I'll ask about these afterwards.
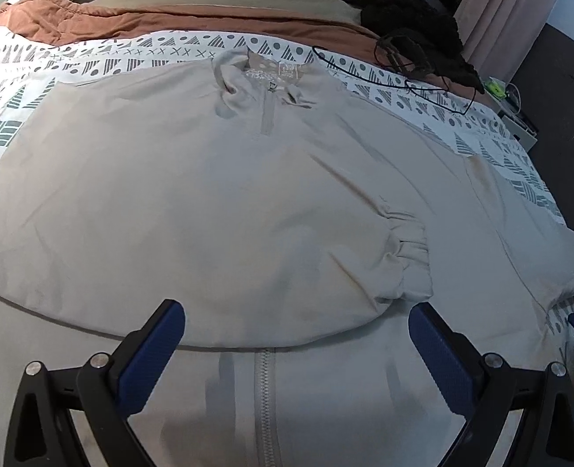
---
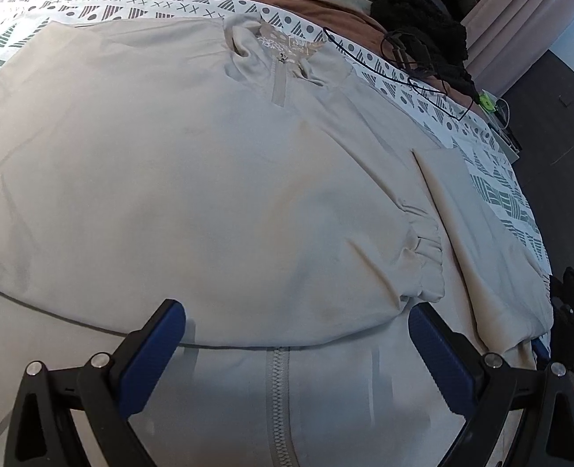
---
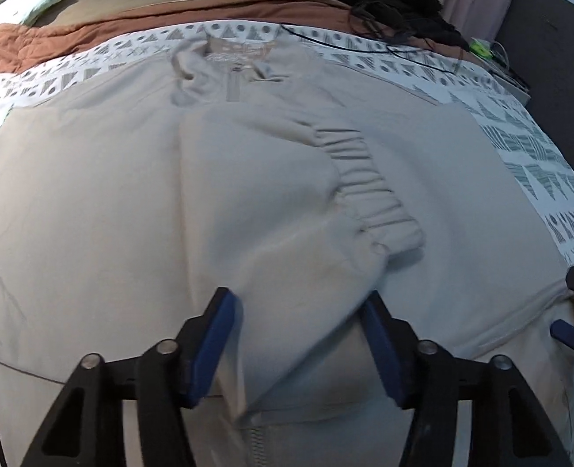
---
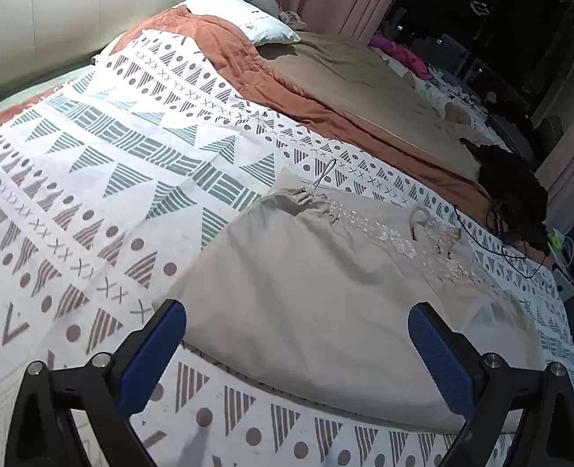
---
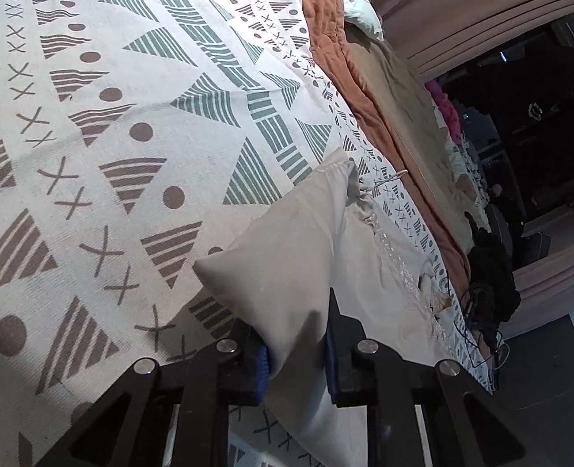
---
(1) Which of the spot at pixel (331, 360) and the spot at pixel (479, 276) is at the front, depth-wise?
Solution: The spot at pixel (331, 360)
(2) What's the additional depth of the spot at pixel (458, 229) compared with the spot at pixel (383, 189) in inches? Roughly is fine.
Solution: 12 inches
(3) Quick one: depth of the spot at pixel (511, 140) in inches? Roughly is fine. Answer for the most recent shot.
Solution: 62 inches
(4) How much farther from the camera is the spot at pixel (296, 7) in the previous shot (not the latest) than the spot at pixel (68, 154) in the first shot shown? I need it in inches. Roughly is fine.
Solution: 32 inches
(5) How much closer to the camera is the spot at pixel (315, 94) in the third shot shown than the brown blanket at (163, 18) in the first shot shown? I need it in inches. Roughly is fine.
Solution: 6 inches
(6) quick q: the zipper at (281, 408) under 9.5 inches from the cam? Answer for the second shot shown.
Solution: Yes
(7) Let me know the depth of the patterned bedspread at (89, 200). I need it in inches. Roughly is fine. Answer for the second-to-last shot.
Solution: 11 inches
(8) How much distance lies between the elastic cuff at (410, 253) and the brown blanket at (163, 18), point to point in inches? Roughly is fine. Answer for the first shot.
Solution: 27 inches
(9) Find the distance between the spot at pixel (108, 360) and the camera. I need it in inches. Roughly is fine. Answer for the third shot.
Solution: 4 inches
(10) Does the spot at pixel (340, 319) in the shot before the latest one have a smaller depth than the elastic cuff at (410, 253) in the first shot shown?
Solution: No
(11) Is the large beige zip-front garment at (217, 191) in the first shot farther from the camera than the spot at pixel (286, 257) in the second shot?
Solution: Yes
